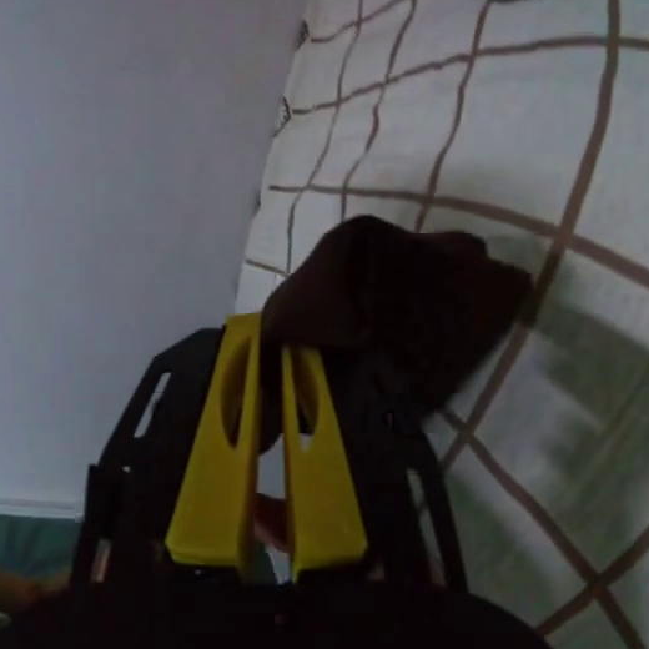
**Question:** What is the depth value of the point at (x=89, y=401)?
**Answer:** The depth is 121.2 cm.

**Question:** What is the depth value of the point at (x=419, y=141)?
**Answer:** The depth is 61.2 cm.

**Question:** What is the depth value of the point at (x=488, y=541)?
**Answer:** The depth is 36.6 cm.

**Question:** What is the depth value of the point at (x=5, y=336)?
**Answer:** The depth is 97.8 cm.

**Question:** What is the depth value of the point at (x=532, y=351)?
**Answer:** The depth is 38.5 cm.

